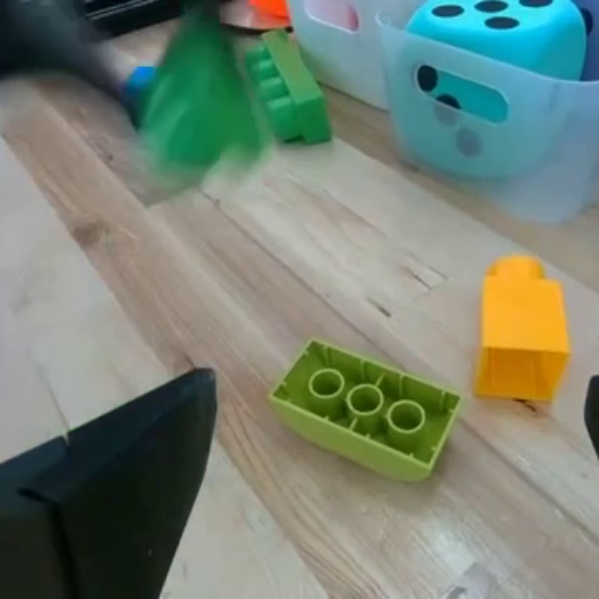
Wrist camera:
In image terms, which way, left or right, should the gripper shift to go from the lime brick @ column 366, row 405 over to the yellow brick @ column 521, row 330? right
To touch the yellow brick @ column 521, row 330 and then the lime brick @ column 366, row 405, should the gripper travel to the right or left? left
